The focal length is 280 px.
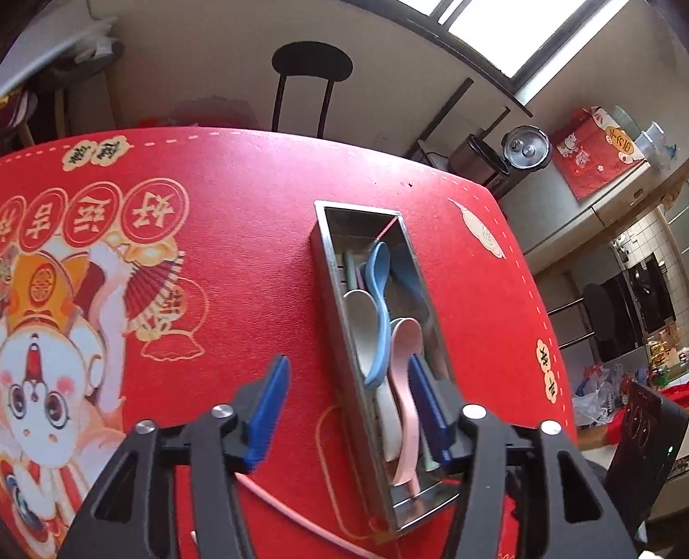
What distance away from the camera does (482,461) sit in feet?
0.176

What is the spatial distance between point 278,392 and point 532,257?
182.0 cm

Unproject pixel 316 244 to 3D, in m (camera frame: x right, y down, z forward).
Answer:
(-0.026, -0.032, 0.251)

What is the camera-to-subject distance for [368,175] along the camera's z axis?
358mm

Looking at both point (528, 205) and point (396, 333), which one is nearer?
point (396, 333)

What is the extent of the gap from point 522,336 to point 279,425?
0.366 metres

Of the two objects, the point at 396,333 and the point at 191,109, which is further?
the point at 191,109

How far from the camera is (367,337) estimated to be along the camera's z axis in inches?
8.43

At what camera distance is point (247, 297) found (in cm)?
21.4

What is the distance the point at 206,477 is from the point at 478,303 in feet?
1.171

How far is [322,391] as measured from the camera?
205 mm

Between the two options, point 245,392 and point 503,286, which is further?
point 503,286

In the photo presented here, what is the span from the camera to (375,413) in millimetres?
195

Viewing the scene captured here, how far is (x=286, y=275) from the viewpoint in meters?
0.239

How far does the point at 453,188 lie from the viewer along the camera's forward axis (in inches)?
17.93

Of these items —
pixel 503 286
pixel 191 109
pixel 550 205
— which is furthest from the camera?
pixel 550 205

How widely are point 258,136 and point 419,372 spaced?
1.092 feet

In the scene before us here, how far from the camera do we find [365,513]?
0.164 meters

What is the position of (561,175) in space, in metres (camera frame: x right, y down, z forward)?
(1.280, -0.627, 1.174)

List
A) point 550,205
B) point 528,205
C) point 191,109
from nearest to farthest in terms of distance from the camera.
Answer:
point 191,109 < point 550,205 < point 528,205

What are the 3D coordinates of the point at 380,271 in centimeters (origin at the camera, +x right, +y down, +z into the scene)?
(3.4, -0.7, 25.9)

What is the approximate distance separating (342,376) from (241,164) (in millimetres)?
245

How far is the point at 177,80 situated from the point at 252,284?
38.01 inches
